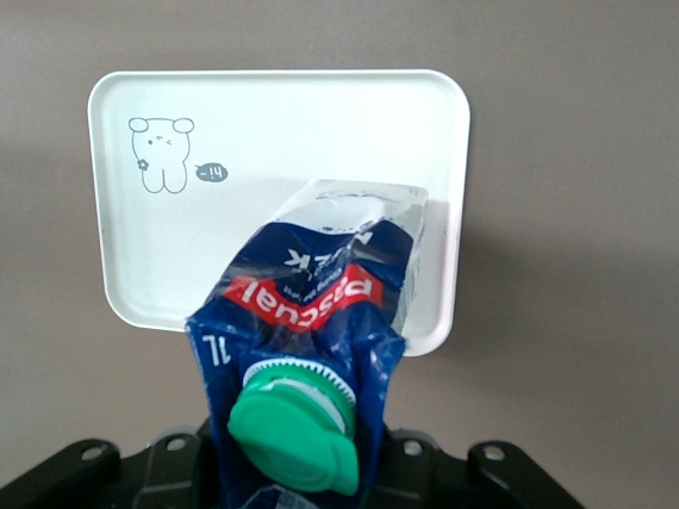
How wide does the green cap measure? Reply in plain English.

About 0.032 m across.

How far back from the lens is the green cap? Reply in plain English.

Its depth is about 0.110 m.

